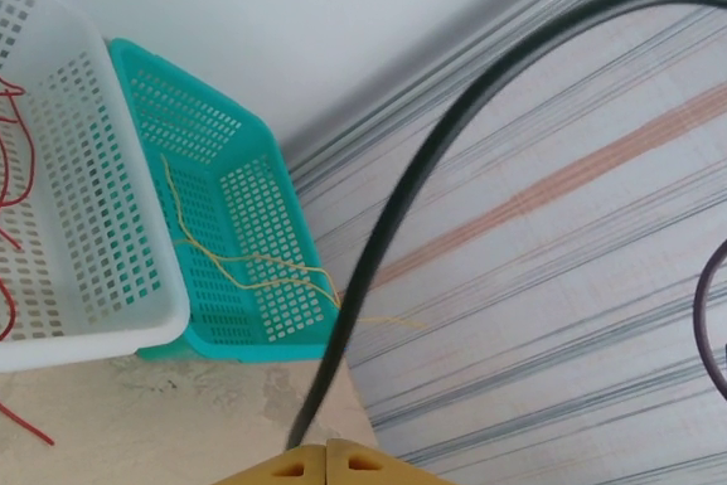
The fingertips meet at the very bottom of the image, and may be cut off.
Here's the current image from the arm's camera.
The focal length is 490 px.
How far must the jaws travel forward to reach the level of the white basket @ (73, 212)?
35.1 cm
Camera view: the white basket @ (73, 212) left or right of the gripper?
Left
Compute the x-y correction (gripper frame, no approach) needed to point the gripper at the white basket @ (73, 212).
Left: 22.3 cm / down: 6.2 cm
